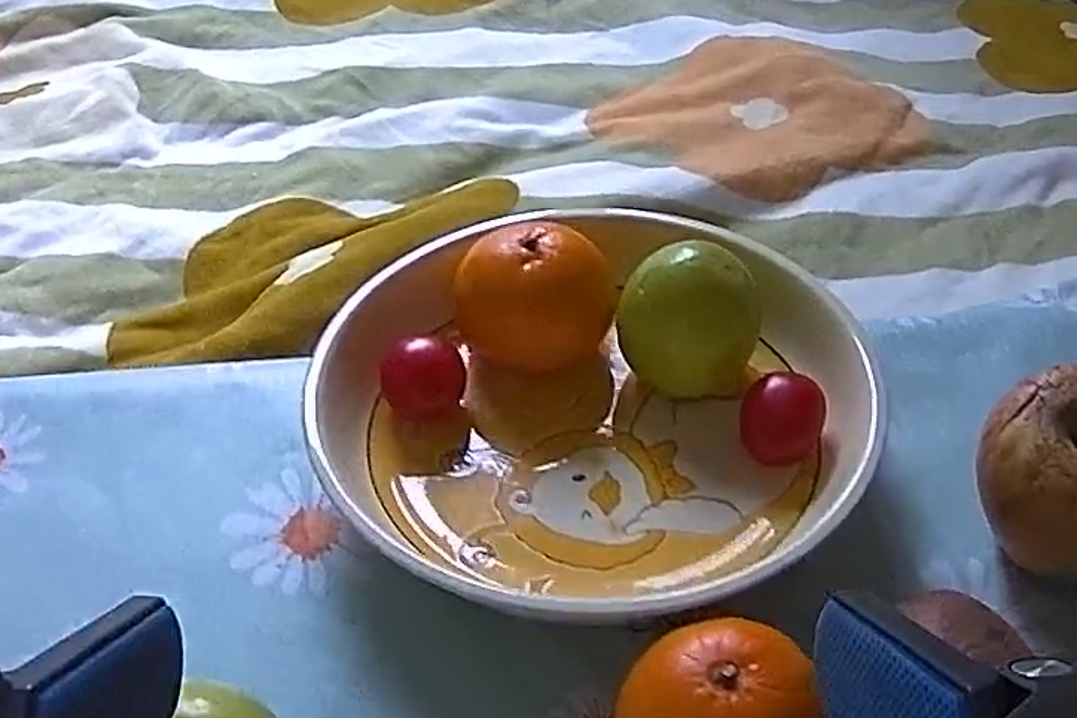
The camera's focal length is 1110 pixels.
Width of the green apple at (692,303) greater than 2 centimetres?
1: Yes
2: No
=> 1
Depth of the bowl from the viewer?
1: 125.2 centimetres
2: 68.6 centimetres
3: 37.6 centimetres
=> 3
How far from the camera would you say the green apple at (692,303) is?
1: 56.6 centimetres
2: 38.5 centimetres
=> 2
